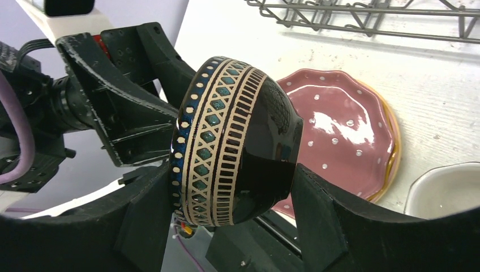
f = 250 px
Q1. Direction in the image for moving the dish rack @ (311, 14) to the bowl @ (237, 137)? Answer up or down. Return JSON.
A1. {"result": "down"}

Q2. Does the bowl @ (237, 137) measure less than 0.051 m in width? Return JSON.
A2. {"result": false}

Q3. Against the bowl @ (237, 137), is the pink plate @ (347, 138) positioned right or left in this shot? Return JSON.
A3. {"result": "right"}

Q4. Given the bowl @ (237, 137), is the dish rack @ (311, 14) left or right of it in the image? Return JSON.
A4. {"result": "right"}

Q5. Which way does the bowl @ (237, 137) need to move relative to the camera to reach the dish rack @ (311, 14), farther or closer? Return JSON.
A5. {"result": "farther"}

